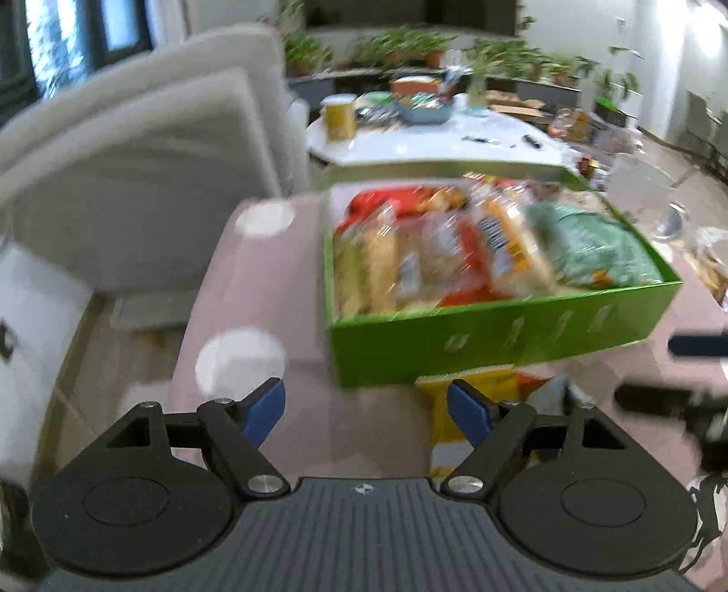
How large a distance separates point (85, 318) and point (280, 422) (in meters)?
1.148

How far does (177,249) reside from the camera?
579mm

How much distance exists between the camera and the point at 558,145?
882 mm

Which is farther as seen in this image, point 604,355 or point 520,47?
point 520,47

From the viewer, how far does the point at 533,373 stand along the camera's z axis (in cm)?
21.8

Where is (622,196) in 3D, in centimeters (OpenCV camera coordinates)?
(28.6, -12.2, 28.2)

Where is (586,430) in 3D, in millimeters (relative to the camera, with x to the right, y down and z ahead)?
(62, 34, 76)

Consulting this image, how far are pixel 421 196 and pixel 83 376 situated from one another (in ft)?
3.736

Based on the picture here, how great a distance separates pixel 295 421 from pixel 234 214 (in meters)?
0.283

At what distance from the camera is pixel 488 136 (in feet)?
2.747

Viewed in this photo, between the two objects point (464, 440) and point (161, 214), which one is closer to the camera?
point (464, 440)

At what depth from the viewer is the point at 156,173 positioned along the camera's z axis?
14.93 inches

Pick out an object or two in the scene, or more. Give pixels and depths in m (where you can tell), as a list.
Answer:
- white round table (432, 136): 0.831 m
- grey sofa (137, 172): 0.363 m
- yellow can (339, 115): 0.774 m
- yellow snack packet (445, 416)
- green packet (590, 250): 0.189 m
- green box (500, 337): 0.195 m

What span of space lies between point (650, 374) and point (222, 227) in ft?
2.059

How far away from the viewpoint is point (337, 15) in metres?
1.633

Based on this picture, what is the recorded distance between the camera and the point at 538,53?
1.785 metres

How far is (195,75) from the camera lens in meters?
0.346

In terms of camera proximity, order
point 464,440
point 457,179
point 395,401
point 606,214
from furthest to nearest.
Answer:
point 457,179
point 606,214
point 395,401
point 464,440
